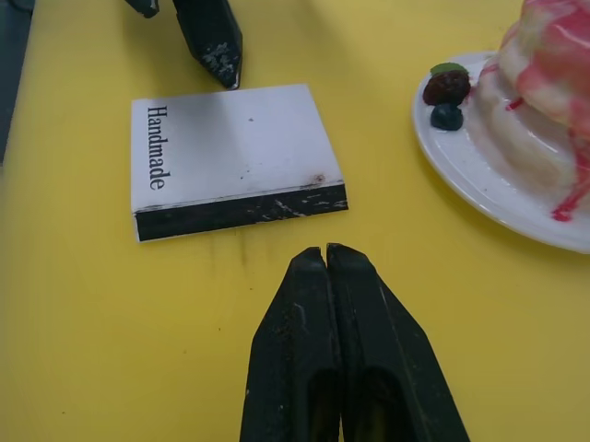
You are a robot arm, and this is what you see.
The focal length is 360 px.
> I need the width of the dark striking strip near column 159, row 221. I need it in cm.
The span of the dark striking strip near column 159, row 221 from edge to edge is 1.0 centimetres.
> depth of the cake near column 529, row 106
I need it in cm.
From the viewpoint of this photo, the cake near column 529, row 106 is 13.0 centimetres away.
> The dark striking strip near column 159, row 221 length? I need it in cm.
Lengthwise, the dark striking strip near column 159, row 221 comes in at around 8.2 centimetres.
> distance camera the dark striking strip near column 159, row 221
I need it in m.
The dark striking strip near column 159, row 221 sits 0.135 metres from the camera.
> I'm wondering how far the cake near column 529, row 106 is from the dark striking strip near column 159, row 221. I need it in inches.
Taking depth into account, the dark striking strip near column 159, row 221 and the cake near column 529, row 106 are 5.6 inches apart.
